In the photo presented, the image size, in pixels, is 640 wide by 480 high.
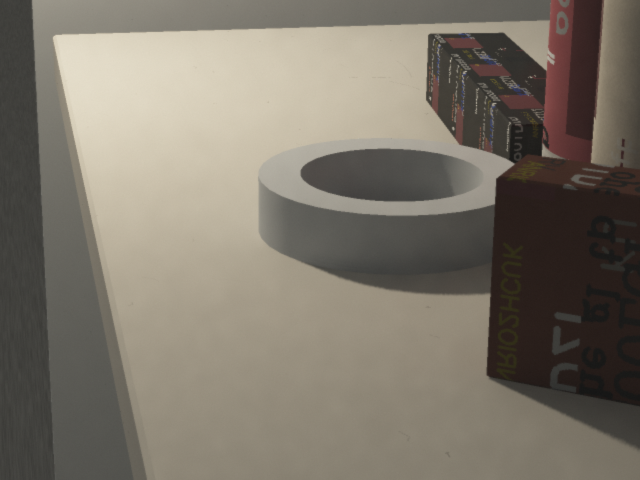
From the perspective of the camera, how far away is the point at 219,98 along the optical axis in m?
0.870

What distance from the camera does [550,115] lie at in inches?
24.69

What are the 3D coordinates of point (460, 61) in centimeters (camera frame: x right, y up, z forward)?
(7.0, 8.9, 79.2)

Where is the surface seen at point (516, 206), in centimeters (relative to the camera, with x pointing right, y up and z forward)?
(6.2, 1.0, 49.6)

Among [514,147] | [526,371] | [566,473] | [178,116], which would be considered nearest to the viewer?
[566,473]

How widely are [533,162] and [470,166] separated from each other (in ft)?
0.522

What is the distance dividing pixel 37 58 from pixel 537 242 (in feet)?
2.227

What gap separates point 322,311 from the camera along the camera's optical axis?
0.573 m

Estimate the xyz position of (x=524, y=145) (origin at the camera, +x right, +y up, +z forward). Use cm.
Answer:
(8.8, 4.1, 68.0)

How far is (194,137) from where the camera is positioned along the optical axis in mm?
793

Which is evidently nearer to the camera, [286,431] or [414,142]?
[286,431]

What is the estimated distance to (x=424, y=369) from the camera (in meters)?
0.525

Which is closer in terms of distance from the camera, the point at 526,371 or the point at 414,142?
the point at 526,371

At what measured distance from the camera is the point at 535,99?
71.9cm

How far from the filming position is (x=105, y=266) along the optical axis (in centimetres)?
61.7

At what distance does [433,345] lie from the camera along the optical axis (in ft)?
1.785

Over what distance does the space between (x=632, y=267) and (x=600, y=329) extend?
0.024m

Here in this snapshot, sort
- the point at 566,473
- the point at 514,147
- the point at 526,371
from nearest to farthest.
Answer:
the point at 566,473
the point at 526,371
the point at 514,147

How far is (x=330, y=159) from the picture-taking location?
681 millimetres

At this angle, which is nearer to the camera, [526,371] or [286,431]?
[286,431]

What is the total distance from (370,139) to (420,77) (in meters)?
0.228

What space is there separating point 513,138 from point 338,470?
0.853 feet
